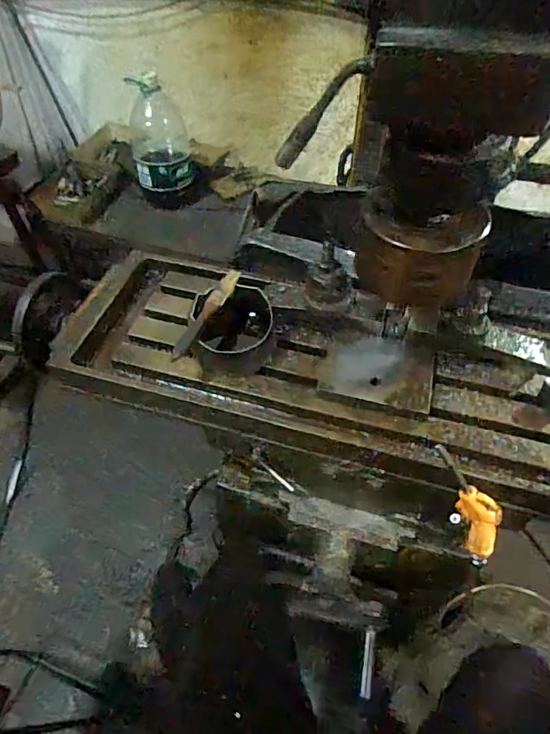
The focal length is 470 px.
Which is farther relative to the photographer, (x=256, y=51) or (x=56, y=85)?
(x=56, y=85)

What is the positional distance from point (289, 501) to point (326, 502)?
5.2 cm

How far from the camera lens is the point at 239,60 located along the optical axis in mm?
1635

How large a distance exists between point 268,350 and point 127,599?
3.295 feet

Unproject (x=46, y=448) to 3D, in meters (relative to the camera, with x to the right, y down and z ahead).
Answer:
(-0.640, 0.229, 1.330)

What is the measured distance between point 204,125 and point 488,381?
1600 millimetres

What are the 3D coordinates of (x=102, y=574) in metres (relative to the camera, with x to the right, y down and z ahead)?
(-0.470, 0.565, 1.293)

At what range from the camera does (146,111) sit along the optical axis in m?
1.382

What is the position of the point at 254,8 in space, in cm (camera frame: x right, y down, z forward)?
(-6.7, -115.6, 152.9)

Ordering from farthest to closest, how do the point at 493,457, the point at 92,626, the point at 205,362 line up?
the point at 92,626 → the point at 205,362 → the point at 493,457

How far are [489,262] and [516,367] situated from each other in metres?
0.264

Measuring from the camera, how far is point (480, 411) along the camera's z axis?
0.555 m

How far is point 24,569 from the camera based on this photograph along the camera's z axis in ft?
3.924

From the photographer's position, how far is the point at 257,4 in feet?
4.974

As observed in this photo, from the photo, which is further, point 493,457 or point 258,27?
point 258,27

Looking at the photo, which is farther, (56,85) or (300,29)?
(56,85)

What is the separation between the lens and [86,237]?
1.618 meters

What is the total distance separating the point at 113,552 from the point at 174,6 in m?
1.763

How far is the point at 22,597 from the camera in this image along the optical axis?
1.181 m

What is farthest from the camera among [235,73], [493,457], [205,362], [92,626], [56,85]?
[56,85]

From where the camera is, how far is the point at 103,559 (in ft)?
4.239

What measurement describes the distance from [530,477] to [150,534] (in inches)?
41.40

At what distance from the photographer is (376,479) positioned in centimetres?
57.2
